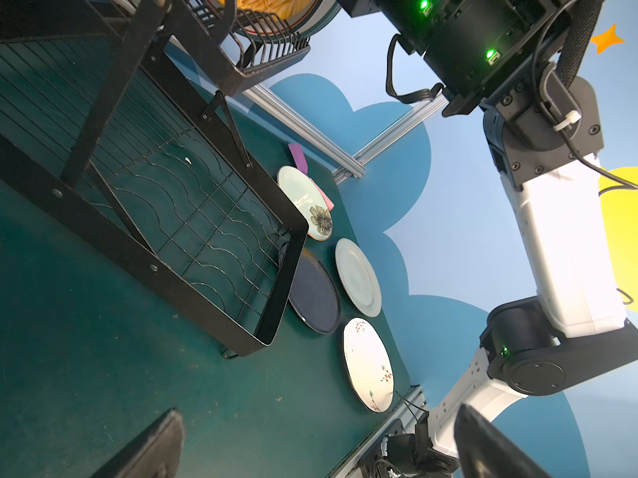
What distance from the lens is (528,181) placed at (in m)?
0.22

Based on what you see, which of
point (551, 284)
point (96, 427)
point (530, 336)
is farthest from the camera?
point (530, 336)

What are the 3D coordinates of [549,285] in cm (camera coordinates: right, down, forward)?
(22.8, 4.3, 26.2)

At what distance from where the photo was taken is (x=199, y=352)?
1.062 ft

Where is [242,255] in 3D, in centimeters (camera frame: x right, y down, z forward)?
(-13.0, 2.9, 45.2)

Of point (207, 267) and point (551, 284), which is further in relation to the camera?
point (207, 267)

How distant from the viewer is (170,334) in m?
0.31

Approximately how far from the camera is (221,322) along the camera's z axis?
11.97 inches

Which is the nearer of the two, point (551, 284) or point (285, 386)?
point (551, 284)

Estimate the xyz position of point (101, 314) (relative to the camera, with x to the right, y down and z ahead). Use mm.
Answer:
(-220, 71, 265)

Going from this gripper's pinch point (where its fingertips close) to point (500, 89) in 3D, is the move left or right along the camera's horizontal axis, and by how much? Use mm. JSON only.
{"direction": "right", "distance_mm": 133}

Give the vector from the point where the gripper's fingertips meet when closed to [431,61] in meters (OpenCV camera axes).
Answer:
(0.086, -0.184, 0.128)

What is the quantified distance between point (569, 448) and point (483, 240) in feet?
1.64

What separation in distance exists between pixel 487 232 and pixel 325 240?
458mm

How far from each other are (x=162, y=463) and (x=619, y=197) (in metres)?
0.92

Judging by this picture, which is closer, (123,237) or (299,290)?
(123,237)

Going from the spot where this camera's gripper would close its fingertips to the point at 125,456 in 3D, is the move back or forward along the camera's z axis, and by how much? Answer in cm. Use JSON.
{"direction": "back", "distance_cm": 2.3}

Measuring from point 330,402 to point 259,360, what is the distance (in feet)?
0.57

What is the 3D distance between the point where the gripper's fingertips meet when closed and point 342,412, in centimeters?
46.0

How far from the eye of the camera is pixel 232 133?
474mm

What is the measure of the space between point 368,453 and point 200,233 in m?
0.48

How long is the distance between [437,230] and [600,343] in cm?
58.4

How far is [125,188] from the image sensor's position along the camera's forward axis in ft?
1.13

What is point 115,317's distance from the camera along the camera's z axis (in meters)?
0.27

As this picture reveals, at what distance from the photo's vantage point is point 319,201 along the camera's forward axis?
739 mm

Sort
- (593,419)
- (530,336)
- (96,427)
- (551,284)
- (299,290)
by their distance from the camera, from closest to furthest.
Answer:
(96,427) < (551,284) < (530,336) < (299,290) < (593,419)

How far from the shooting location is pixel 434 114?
88.3cm
